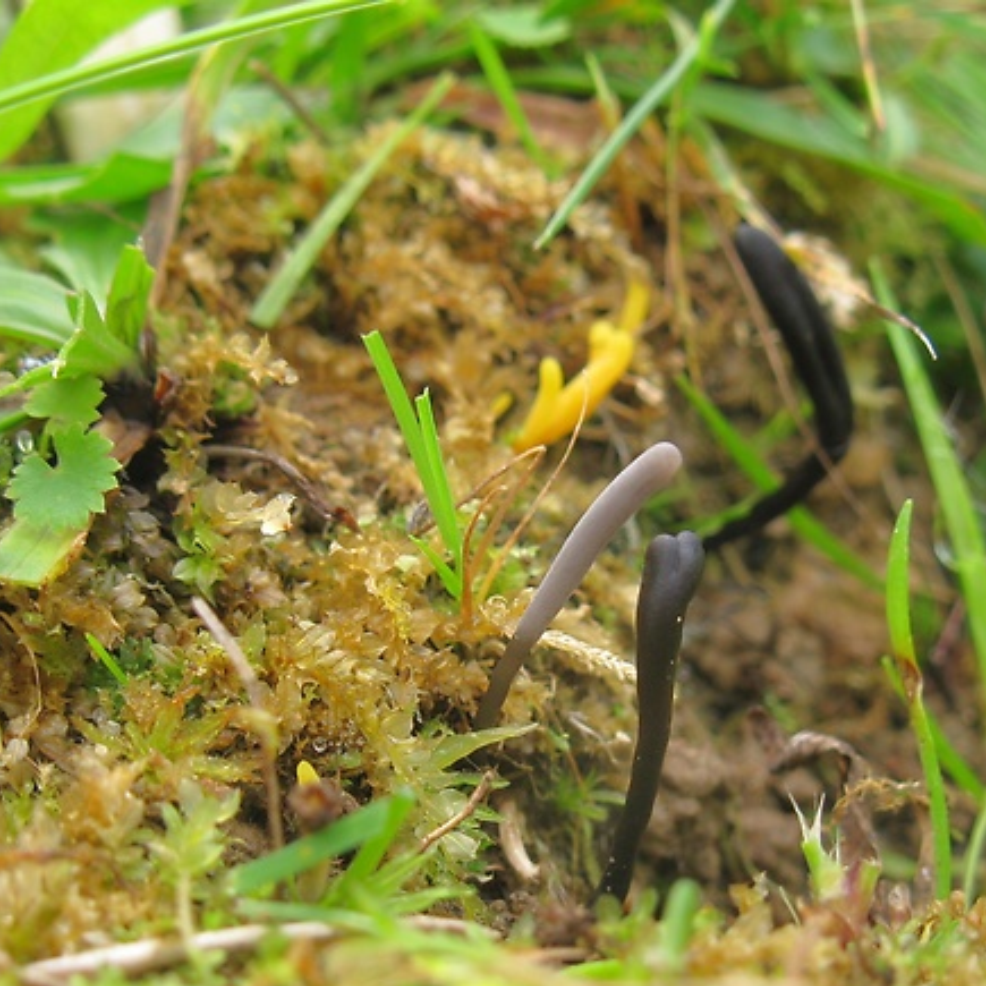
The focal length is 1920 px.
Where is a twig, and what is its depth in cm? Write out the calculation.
Position in the image: (202, 944)
Opposite edges: (21, 971), (488, 930)
Apparent size = sqrt((488 - 21)^2 + (971 - 930)^2) = 469 px
Physical size: about 4.3 cm
Depth = focal length * physical size / apparent size = 1920 * 4.3 / 469 = 17.6 cm
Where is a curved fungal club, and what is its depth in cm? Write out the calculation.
Position in the image: (653, 690)
Opposite edges: (617, 898), (685, 531)
Apparent size = sqrt((685 - 617)^2 + (898 - 531)^2) = 373 px
Physical size: about 4.1 cm
Depth = focal length * physical size / apparent size = 1920 * 4.1 / 373 = 21.1 cm
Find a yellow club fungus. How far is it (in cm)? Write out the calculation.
Position in the image: (588, 379)
Opposite edges: (520, 452), (649, 293)
Apparent size = sqrt((649 - 520)^2 + (452 - 293)^2) = 205 px
Physical size: about 2.8 cm
Depth = focal length * physical size / apparent size = 1920 * 2.8 / 205 = 26.2 cm
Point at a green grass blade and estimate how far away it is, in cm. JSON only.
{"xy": [962, 545], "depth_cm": 26.8}
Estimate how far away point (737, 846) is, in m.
0.258
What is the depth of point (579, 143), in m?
0.305
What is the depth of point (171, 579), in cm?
22.9
